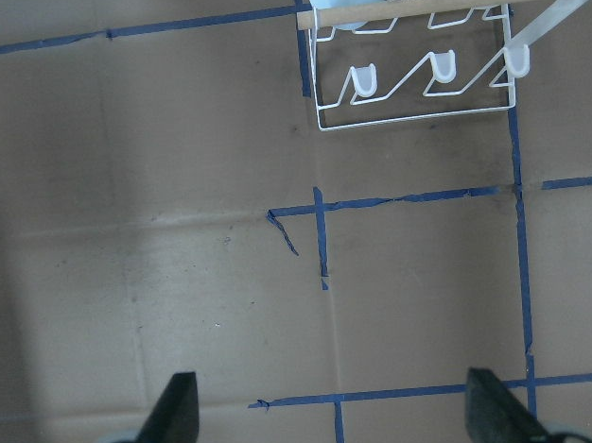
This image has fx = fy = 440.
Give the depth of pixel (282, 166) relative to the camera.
53.8 cm
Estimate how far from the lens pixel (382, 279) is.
54.1 cm
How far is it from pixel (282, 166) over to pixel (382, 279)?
18.5 cm
